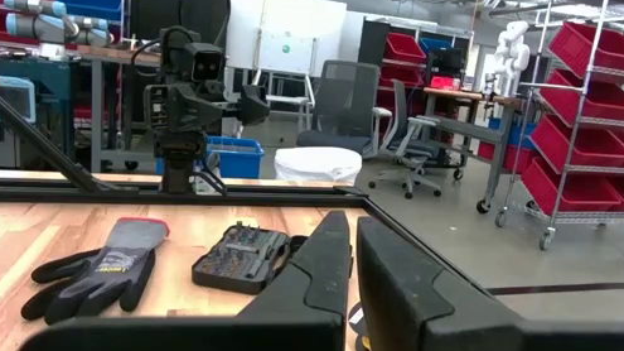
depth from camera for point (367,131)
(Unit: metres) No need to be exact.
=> 3.18 m
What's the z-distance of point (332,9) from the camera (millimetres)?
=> 4584 mm
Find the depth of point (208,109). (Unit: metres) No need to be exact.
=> 0.51 m
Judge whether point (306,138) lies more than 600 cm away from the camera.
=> nope
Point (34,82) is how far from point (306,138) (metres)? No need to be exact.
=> 1.70 m
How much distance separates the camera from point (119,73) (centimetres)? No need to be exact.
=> 274 cm
